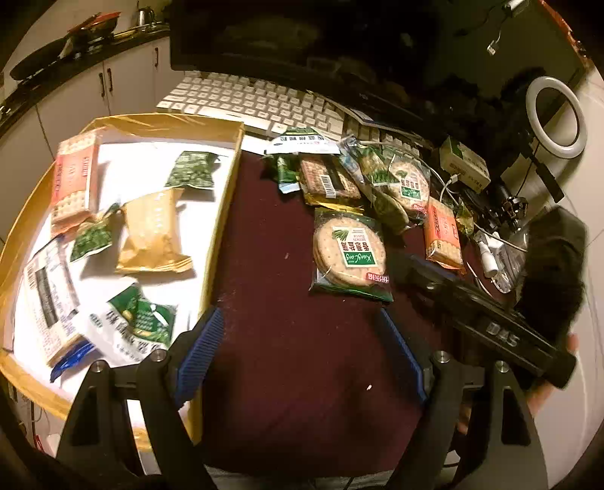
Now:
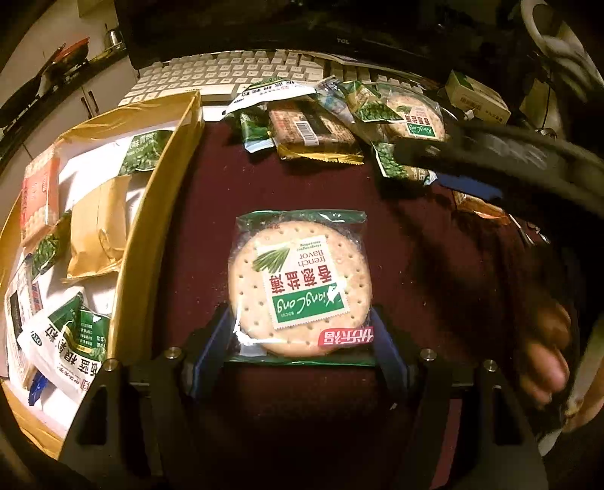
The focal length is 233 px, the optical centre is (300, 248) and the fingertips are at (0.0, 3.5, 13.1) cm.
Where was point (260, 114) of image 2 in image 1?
[291, 159]
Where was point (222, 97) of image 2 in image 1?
[258, 130]
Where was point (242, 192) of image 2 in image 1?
[275, 223]
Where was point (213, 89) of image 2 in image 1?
[252, 120]
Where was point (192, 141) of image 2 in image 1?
[237, 169]
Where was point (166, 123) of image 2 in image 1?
[209, 141]
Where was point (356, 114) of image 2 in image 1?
[367, 176]
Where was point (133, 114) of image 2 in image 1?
[177, 124]
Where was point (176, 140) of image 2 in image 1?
[232, 169]
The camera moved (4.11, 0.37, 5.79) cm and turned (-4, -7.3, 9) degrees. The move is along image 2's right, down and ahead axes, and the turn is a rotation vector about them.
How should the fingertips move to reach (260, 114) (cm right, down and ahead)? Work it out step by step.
Same point in image 1: (291, 159)
Lens distortion: too large to triangulate
Estimated depth ~ 17.4 cm
Right of the camera ~ -3.4 cm
Down from the camera ~ -11.5 cm
From the fingertips = (right, down, depth) - fingertips = (-3.4, -11.5, 17.4) - (0.0, 3.5, 13.1) = (-3.4, -15.0, 4.3) cm
Between the fingers? no
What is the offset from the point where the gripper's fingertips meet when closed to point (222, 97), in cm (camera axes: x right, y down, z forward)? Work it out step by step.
Same point in image 1: (258, 130)
Lens distortion: too large to triangulate
Estimated depth ~ 20.3 cm
Right of the camera ~ -8.4 cm
Down from the camera ~ -16.5 cm
From the fingertips = (right, down, depth) - fingertips = (-8.4, -16.5, 20.3) - (0.0, 3.5, 13.1) = (-8.4, -20.0, 7.2) cm
Between the fingers? no
